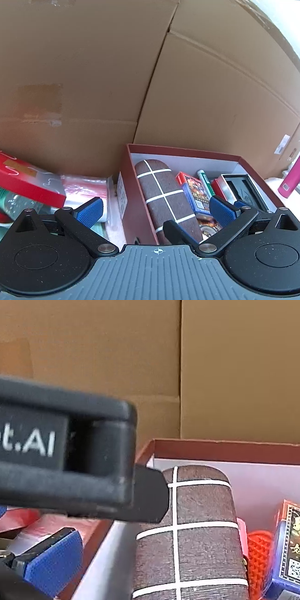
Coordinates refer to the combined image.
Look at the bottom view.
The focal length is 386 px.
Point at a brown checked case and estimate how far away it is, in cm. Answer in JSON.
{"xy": [191, 553], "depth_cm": 20.1}
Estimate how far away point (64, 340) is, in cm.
29.9
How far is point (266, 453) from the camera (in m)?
0.297
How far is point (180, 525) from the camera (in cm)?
21.8
